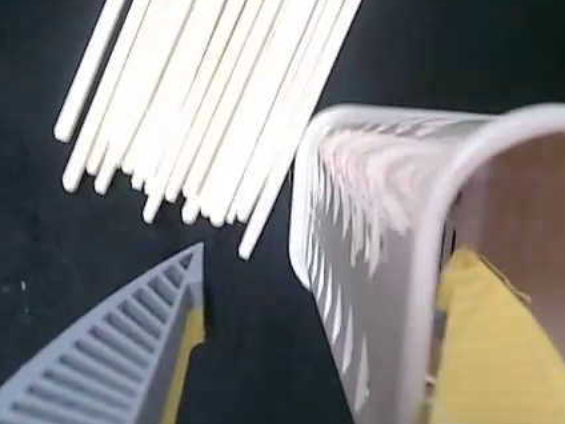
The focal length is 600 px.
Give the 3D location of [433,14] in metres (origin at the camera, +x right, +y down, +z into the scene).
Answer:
(0.055, -0.072, 0.220)

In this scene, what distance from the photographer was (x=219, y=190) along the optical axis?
0.226m

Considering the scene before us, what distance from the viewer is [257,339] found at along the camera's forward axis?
0.240 meters

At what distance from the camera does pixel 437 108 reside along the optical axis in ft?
0.747

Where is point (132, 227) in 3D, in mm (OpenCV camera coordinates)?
(-57, 6, 227)

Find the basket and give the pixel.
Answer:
(388,259)

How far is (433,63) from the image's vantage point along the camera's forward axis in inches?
8.82

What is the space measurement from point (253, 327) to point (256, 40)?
10.9 cm

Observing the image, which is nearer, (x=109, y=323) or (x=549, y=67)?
(x=109, y=323)

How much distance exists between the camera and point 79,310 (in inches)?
9.15

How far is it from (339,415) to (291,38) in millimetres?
148

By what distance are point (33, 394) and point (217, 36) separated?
0.156 metres

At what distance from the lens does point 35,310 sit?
231mm

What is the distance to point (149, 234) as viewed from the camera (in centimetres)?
22.8

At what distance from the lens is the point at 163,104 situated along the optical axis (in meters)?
0.218

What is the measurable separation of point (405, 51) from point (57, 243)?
14.8cm

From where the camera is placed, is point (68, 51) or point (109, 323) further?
point (68, 51)

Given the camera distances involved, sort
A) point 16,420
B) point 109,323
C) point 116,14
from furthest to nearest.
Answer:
point 116,14 > point 109,323 > point 16,420
